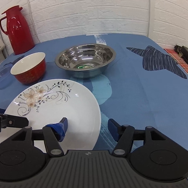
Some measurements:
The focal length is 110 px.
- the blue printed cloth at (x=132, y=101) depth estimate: 8 inches
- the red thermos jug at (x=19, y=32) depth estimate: 16 inches
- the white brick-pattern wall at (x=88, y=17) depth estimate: 19 inches
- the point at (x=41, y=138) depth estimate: 3 inches
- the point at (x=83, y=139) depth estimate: 5 inches
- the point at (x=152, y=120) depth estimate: 7 inches
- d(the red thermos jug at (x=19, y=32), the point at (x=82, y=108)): 23 inches
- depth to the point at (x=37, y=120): 7 inches
